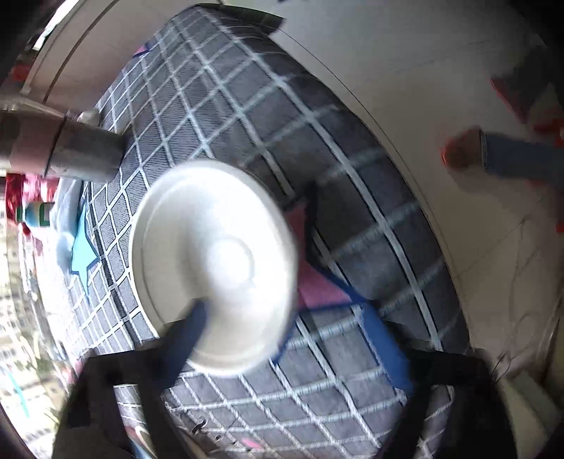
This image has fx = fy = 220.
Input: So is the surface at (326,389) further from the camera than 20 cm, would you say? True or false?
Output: False.
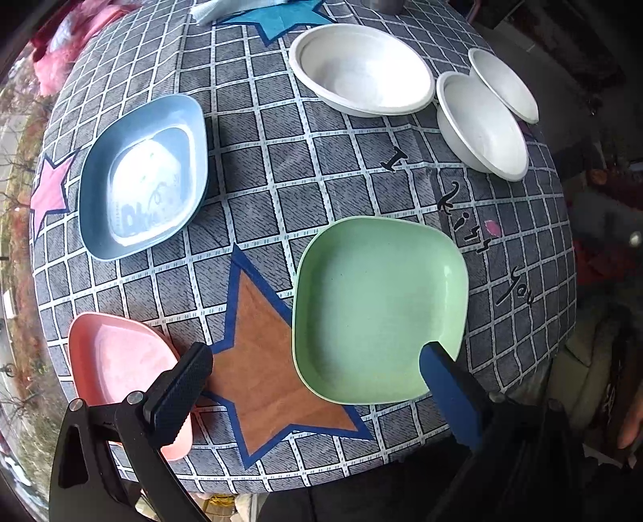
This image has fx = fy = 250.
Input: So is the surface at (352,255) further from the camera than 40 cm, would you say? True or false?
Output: False.
